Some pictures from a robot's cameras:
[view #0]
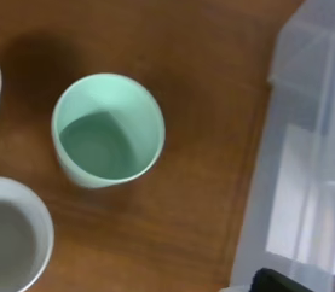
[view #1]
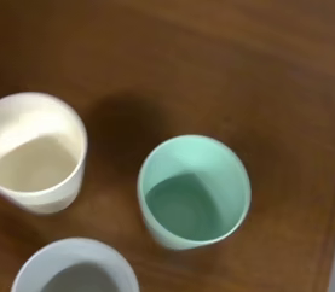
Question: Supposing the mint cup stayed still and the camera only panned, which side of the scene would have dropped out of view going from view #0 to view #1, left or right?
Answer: right

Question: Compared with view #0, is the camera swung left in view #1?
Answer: yes

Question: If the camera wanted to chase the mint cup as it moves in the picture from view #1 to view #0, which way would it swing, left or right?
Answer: left

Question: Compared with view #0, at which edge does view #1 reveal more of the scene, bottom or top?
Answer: top

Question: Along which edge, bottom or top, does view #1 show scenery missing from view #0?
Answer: top

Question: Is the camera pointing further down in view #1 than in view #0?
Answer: no

